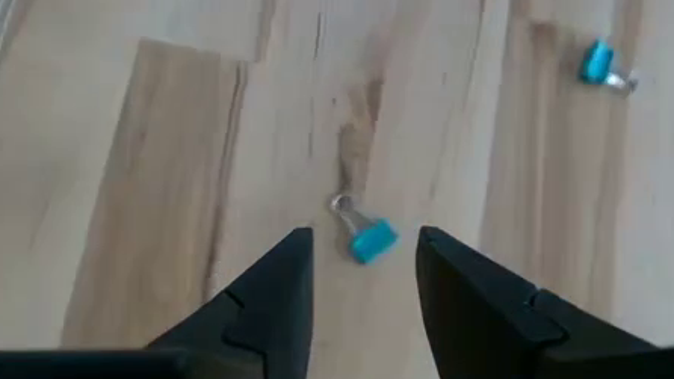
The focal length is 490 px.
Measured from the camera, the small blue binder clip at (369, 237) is 17.2 centimetres away.
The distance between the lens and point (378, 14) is 18.4 centimetres.
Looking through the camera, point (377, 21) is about 18.3 centimetres away.
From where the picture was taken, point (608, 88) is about 19.4 centimetres away.
